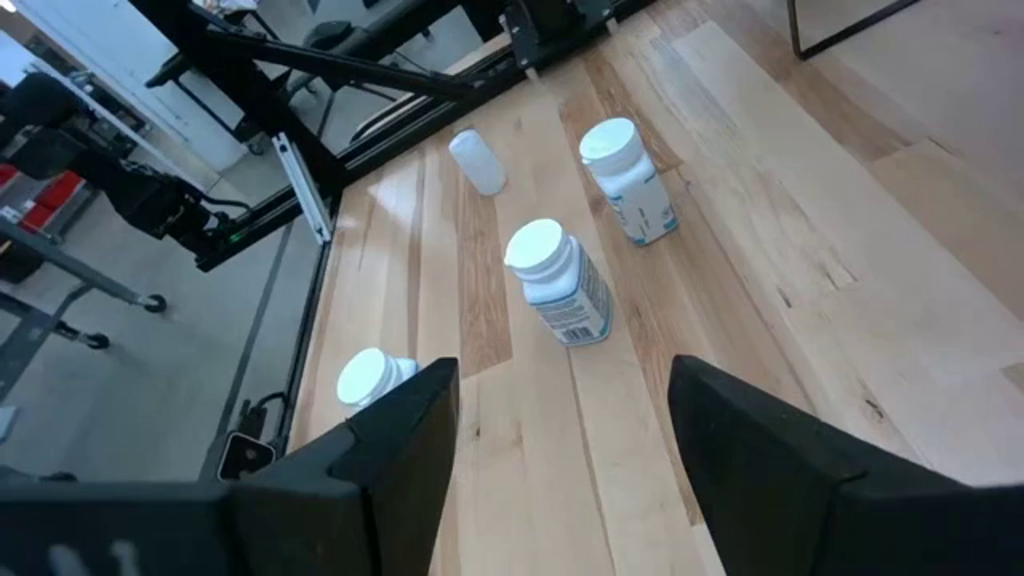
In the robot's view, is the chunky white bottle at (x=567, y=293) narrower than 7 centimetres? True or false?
true

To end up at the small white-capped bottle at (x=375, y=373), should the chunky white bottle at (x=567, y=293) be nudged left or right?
left

